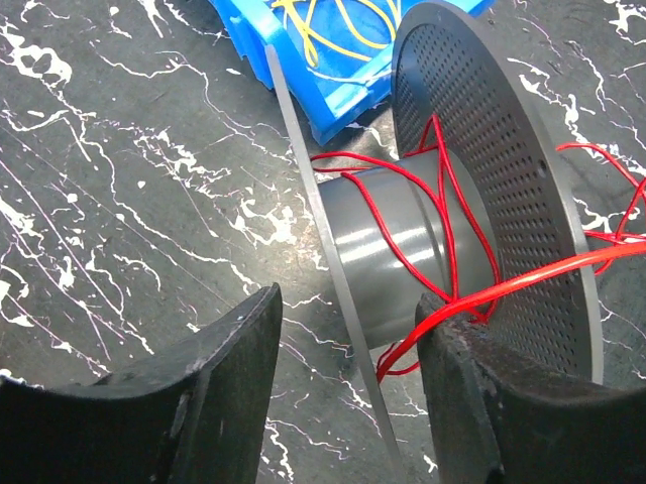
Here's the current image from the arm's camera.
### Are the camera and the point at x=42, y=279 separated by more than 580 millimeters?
No.

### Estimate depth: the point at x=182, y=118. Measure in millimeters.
Looks like 314 millimeters.

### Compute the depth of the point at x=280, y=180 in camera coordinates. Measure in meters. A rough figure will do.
The depth is 0.31 meters.

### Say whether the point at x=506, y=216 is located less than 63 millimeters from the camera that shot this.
No.

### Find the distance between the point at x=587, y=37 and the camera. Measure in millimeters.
The point at x=587, y=37 sits about 307 millimeters away.

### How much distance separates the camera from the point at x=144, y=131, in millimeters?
It's roughly 315 millimeters from the lens.

